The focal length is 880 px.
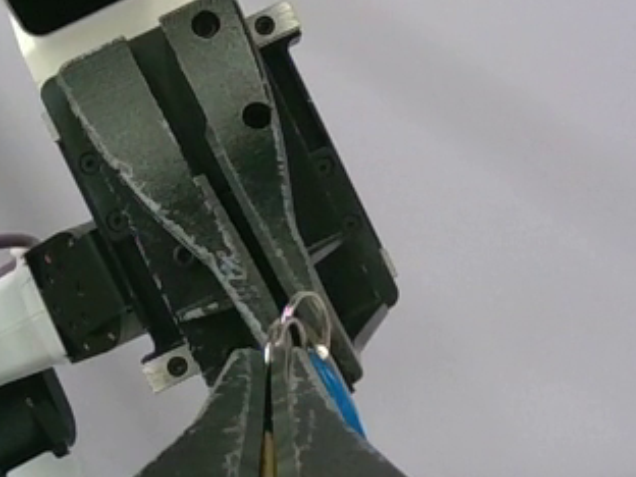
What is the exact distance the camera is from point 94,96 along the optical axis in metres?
0.229

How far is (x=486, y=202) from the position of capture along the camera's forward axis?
777 millimetres

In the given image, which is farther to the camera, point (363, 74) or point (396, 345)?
point (396, 345)

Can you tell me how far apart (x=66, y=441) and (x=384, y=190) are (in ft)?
1.140

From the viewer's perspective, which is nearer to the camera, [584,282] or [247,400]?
[247,400]

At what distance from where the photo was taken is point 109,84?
0.230 m

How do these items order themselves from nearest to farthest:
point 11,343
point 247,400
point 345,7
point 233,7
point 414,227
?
1. point 247,400
2. point 233,7
3. point 11,343
4. point 345,7
5. point 414,227

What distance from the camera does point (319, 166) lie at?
0.831 ft

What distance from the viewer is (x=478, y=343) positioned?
31.86 inches

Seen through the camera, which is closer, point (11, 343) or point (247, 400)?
point (247, 400)

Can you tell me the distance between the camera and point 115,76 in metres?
0.231

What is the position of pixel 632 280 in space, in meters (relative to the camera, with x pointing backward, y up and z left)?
(-0.807, -0.038, -0.284)

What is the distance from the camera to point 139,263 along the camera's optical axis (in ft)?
0.851

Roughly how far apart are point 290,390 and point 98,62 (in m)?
0.142

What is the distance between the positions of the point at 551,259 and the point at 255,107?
0.611 meters

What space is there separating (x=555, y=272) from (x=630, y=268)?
0.069m

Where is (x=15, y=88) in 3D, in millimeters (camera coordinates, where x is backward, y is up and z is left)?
(-715, 123, 250)

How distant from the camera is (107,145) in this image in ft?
0.736

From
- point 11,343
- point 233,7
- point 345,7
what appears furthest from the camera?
point 345,7

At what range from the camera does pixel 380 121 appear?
751 millimetres

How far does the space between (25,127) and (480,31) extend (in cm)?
38.6

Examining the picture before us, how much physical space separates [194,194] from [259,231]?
19 mm

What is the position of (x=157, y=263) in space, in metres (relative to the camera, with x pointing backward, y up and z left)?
(-0.236, -0.007, 0.044)
